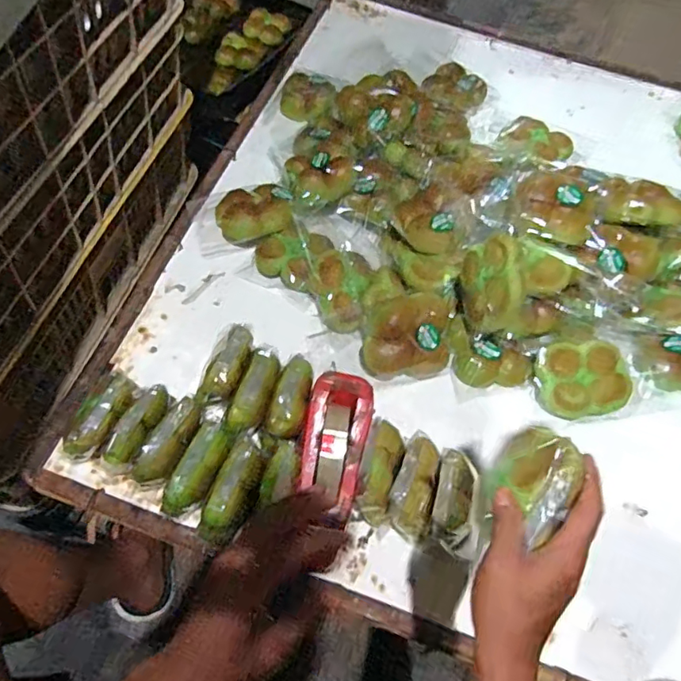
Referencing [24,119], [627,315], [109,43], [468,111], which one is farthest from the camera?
[468,111]

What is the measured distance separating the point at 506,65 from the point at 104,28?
0.89 m

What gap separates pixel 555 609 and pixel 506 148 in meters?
0.69

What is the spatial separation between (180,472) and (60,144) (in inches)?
13.49

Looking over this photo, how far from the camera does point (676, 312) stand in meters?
0.76

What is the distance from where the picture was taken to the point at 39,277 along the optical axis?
20.88 inches

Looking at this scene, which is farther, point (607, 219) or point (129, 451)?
point (607, 219)

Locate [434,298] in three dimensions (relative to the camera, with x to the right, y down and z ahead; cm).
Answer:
(12.0, -5.5, 72.3)

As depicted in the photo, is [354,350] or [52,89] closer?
[52,89]

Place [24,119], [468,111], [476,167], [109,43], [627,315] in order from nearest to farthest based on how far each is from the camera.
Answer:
[24,119], [109,43], [627,315], [476,167], [468,111]

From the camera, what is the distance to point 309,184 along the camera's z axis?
2.654ft

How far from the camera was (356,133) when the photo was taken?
92.0 cm

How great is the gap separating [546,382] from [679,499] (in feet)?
0.69

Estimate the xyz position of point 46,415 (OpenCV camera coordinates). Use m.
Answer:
(-0.356, 0.090, 0.611)

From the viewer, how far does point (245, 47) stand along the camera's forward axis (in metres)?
1.30

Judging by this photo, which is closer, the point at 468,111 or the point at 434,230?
the point at 434,230

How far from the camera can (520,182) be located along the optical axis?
0.78 metres

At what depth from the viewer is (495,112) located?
1.08 metres

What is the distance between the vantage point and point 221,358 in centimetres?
59.3

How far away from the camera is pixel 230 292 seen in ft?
2.49

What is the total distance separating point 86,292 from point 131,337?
0.09 meters

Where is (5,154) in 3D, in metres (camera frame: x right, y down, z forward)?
(-0.282, -0.155, 0.426)

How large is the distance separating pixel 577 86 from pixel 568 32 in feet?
3.34
